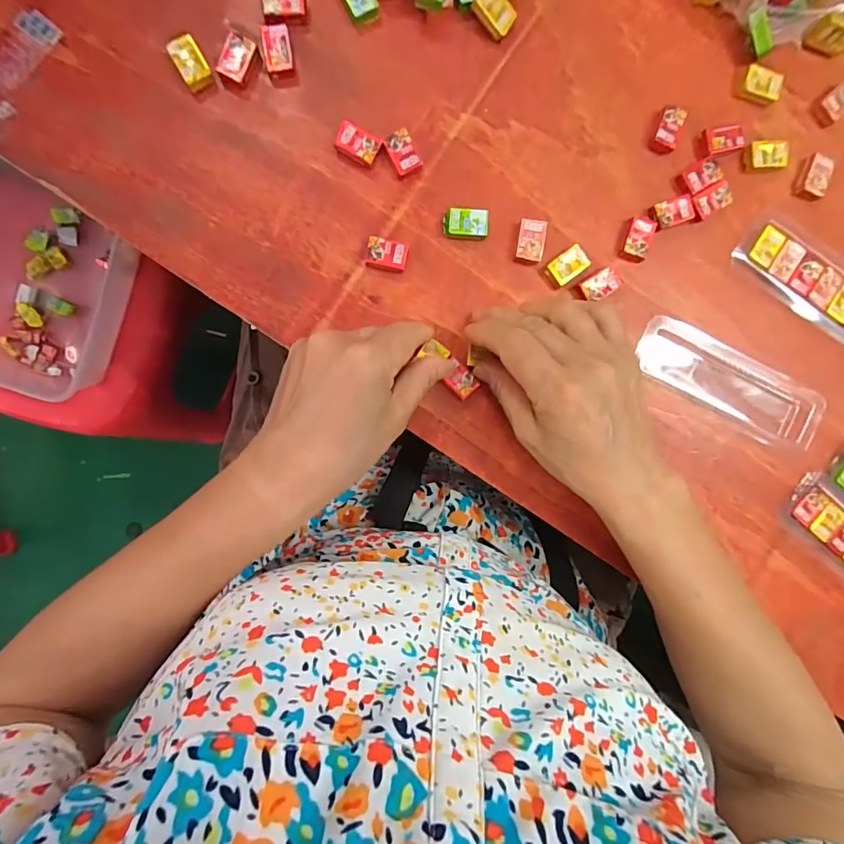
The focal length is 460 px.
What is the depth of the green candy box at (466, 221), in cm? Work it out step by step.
Edges: (442, 223), (489, 223)
Real span ≈ 3.0 cm
Span in pixels = 489 - 442 = 47 px
Depth = focal length * real span / span in pixels = 460 * 3.0 / 47 = 29.4 cm
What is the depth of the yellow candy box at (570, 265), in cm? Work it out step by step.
Edges: (550, 278), (585, 253)
Real span ≈ 2.8 cm
Span in pixels = sqrt((585 - 550)^2 + (278 - 253)^2) = 43 px
Depth = focal length * real span / span in pixels = 460 * 2.8 / 43 = 30.0 cm
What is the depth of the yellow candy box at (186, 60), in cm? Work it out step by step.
Edges: (175, 37), (204, 88)
Real span ≈ 3.5 cm
Span in pixels = sqrt((204 - 175)^2 + (88 - 37)^2) = 59 px
Depth = focal length * real span / span in pixels = 460 * 3.5 / 59 = 27.3 cm
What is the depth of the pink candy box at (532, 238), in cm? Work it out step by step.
Edges: (535, 219), (528, 262)
Real span ≈ 2.8 cm
Span in pixels = sqrt((535 - 528)^2 + (262 - 219)^2) = 44 px
Depth = focal length * real span / span in pixels = 460 * 2.8 / 44 = 29.3 cm
